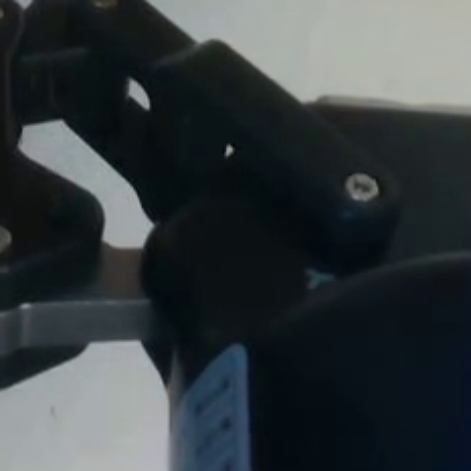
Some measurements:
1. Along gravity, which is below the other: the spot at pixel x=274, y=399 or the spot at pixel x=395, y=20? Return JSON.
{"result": "spot at pixel x=395, y=20"}
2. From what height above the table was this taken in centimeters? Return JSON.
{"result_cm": 35.2}
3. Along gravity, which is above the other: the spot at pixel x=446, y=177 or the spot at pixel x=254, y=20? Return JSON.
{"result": "spot at pixel x=446, y=177"}
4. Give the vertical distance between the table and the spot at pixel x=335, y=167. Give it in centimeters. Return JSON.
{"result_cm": 24.6}
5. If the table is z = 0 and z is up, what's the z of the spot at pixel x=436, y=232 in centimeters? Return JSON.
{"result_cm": 25.2}
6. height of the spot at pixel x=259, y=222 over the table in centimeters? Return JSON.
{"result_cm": 24.7}
